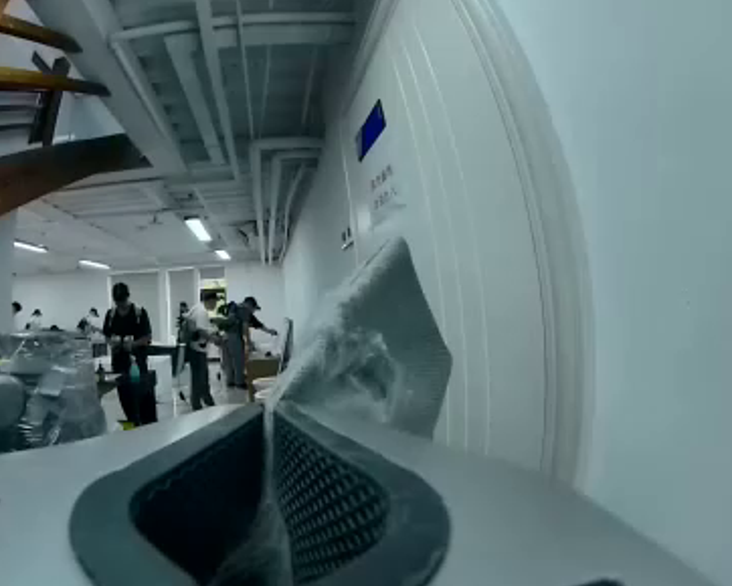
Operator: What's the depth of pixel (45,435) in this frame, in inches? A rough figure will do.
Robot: about 26 in
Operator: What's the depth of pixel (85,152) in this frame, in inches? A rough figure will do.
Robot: about 37 in
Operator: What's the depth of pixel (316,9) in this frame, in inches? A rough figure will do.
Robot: about 40 in
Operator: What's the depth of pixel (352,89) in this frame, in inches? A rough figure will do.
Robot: about 47 in
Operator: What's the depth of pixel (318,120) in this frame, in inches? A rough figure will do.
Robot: about 74 in
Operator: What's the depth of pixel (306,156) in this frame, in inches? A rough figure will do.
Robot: about 81 in
